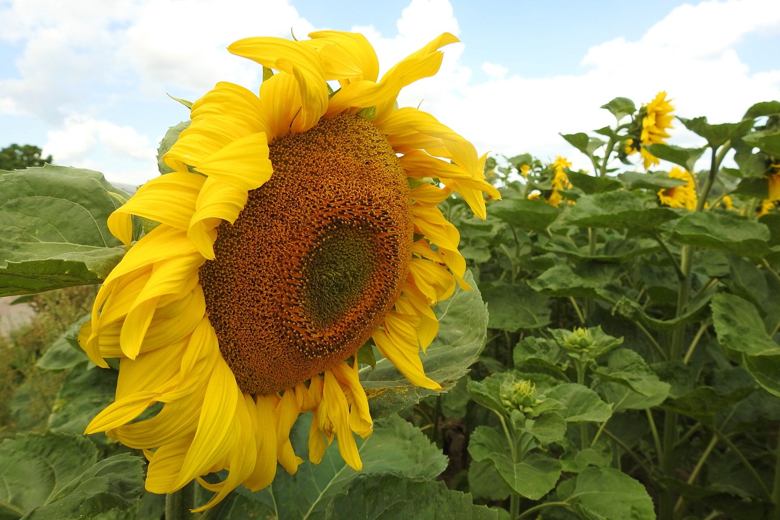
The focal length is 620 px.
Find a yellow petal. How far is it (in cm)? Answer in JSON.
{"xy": [212, 425], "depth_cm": 32.1}
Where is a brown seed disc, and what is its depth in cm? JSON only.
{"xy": [312, 255], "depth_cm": 36.5}
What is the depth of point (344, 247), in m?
0.39
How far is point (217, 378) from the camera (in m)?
0.34
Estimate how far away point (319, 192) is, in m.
0.36
